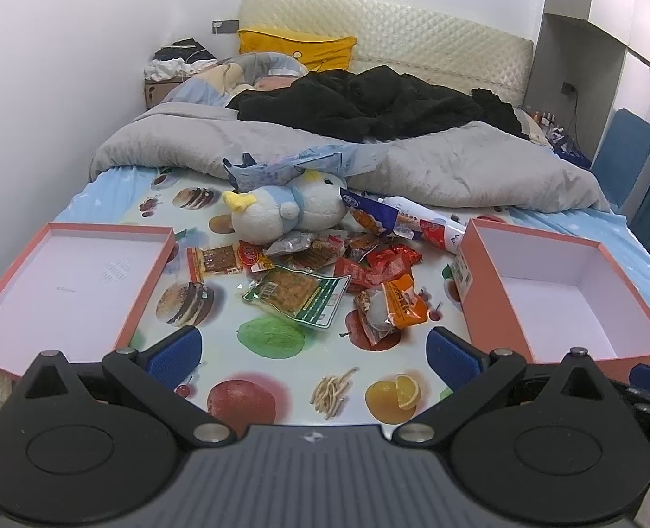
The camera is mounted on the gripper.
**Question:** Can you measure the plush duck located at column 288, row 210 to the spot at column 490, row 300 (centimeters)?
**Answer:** 35.0

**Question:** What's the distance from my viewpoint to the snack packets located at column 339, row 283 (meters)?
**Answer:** 0.520

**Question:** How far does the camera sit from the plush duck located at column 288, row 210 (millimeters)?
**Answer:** 572

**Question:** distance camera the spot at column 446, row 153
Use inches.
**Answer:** 33.9

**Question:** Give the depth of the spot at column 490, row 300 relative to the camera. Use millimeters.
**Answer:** 452

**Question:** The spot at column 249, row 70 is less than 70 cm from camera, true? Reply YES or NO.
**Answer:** NO

